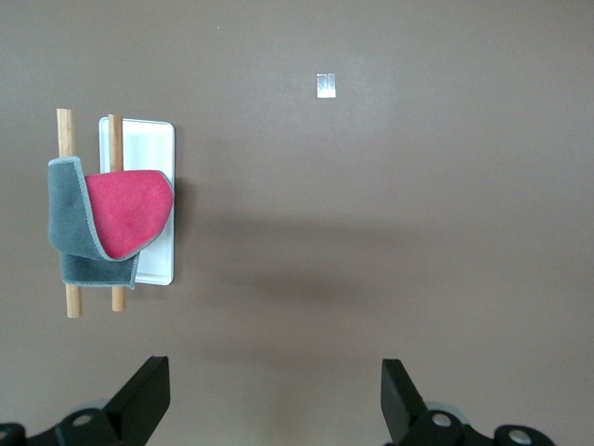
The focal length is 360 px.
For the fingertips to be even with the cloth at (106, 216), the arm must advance 25.0 cm.
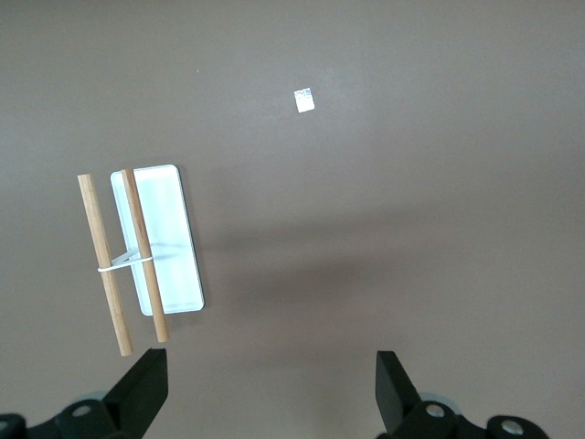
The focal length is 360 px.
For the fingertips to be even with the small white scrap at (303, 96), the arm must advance 38.3 cm.
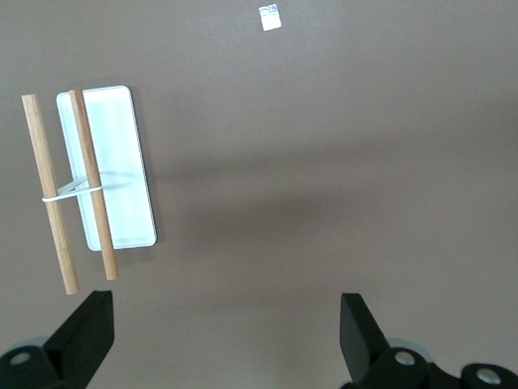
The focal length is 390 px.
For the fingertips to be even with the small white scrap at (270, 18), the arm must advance 38.1 cm.
